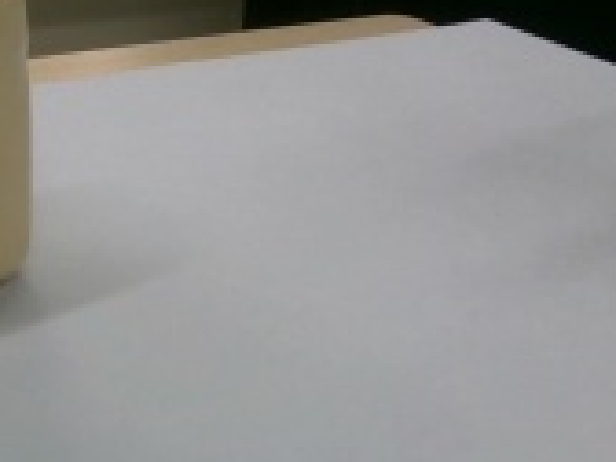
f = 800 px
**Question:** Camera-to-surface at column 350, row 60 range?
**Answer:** About 60.1 centimetres.

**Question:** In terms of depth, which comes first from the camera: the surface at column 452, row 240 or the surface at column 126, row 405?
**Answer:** The surface at column 126, row 405.

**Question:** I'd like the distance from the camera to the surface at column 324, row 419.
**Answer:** About 25.8 centimetres.

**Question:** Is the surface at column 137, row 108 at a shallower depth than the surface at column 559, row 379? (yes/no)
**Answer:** No.

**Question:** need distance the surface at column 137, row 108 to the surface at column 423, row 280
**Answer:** About 21.3 centimetres.

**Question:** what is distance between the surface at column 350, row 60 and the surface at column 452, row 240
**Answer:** About 25.7 centimetres.

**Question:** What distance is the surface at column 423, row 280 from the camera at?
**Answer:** About 34.5 centimetres.

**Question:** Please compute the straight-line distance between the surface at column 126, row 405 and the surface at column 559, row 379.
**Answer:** About 15.8 centimetres.

